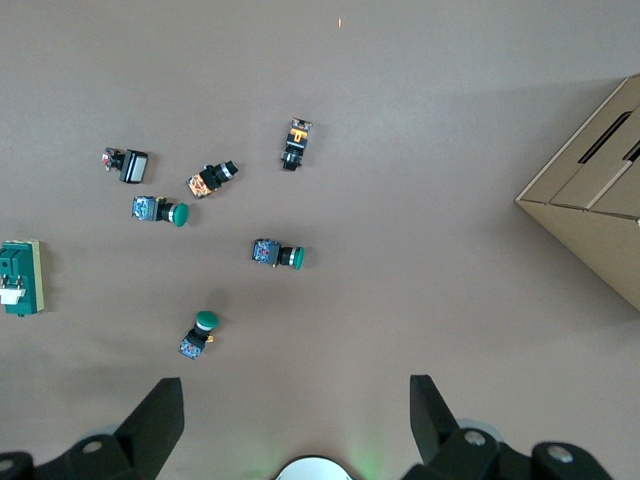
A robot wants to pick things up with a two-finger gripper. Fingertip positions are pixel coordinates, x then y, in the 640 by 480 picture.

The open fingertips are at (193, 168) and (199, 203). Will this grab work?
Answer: Yes

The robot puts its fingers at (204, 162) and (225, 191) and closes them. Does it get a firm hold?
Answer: Yes

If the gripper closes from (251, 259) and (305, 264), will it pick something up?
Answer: Yes

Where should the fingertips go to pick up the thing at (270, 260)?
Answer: [[276, 268], [282, 234]]

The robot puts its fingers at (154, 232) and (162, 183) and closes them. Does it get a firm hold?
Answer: Yes

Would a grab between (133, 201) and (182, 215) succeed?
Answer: No

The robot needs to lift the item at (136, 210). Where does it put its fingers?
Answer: [[162, 225], [166, 192]]

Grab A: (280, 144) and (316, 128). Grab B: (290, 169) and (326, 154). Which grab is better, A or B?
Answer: A

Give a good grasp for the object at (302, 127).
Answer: [[281, 141], [312, 150]]

